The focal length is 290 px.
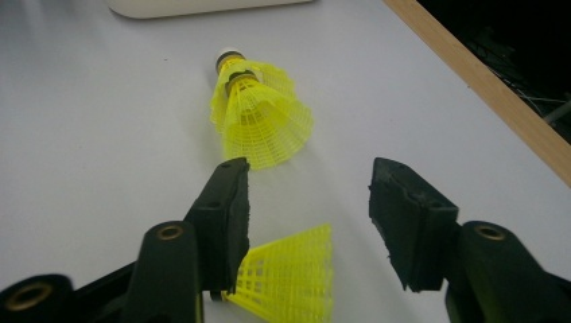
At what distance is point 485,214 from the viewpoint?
9.48 inches

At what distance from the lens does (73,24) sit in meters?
0.249

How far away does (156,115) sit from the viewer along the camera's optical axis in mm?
224

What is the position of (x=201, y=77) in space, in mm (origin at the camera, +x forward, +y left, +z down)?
(252, 72, -74)

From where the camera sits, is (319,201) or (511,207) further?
(511,207)

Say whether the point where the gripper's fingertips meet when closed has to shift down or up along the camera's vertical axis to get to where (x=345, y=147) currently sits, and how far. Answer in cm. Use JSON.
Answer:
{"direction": "up", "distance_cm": 2.1}

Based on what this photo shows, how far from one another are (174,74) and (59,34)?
0.099 metres

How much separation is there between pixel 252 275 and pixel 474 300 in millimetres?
124

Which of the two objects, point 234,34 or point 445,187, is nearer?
point 445,187

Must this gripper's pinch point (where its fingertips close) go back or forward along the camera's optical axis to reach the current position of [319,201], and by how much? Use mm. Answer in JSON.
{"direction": "forward", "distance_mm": 104}

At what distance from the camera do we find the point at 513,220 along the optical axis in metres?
0.244

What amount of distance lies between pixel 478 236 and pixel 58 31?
31.8cm

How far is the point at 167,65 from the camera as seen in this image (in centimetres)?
25.1

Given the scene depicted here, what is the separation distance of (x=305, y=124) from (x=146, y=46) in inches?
6.19

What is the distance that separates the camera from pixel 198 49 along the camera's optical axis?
0.268 m

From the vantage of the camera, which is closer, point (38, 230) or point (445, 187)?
point (38, 230)

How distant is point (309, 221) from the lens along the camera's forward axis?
206 mm

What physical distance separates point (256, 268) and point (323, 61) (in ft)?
0.712

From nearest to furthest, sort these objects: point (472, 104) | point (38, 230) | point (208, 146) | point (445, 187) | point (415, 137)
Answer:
point (38, 230)
point (208, 146)
point (445, 187)
point (415, 137)
point (472, 104)

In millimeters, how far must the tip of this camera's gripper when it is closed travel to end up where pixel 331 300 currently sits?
107

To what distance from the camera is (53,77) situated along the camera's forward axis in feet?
0.721

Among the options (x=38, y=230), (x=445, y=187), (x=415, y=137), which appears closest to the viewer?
(x=38, y=230)

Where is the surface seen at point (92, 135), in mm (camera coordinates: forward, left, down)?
(204, 135, -19)

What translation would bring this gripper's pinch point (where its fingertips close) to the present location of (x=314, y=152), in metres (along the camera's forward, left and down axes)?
(0.125, -0.015, -0.016)

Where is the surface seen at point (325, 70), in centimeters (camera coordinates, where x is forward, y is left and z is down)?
(29.1, -4.1, -9.1)

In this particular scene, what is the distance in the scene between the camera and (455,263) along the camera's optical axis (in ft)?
0.228

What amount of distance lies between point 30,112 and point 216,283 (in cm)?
21.5
